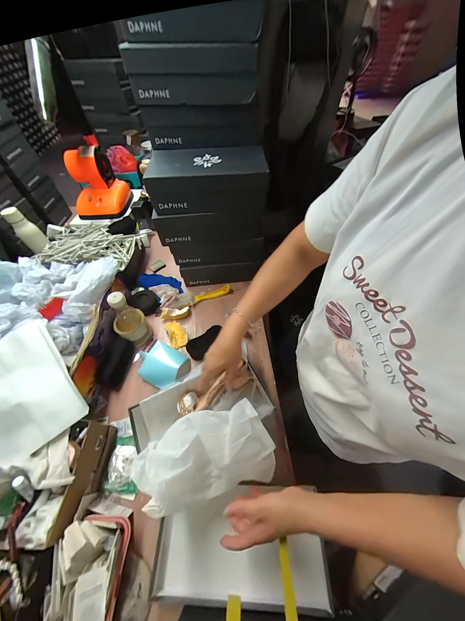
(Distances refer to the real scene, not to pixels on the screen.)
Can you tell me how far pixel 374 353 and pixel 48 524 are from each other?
569mm

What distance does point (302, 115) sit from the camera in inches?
37.65

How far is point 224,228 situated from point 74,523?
695 mm

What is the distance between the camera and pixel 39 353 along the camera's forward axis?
1.431 ft

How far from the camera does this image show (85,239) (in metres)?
0.73

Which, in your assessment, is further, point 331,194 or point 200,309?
point 200,309

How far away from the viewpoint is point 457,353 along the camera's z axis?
0.17m

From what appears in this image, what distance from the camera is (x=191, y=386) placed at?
52.0cm

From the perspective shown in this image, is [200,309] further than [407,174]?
Yes

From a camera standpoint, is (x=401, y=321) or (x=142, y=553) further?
(x=142, y=553)

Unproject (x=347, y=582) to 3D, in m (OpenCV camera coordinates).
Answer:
(0.242, 0.573, 0.450)

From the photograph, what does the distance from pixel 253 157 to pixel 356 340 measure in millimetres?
534

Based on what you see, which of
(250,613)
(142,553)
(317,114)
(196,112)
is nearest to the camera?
(250,613)

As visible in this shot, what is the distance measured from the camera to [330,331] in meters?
0.32

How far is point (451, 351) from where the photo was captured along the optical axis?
173 millimetres

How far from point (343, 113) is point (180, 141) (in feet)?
3.42

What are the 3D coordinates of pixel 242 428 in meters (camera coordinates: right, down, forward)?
(0.019, 0.218, 0.395)

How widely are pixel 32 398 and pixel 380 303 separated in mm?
606

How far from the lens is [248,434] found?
388 mm

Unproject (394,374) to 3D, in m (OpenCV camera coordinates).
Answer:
(0.162, 0.064, 0.213)

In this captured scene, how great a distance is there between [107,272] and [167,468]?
474 millimetres

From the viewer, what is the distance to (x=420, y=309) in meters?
0.19

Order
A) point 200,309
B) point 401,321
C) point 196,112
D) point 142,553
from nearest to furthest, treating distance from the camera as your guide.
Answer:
point 401,321
point 142,553
point 196,112
point 200,309
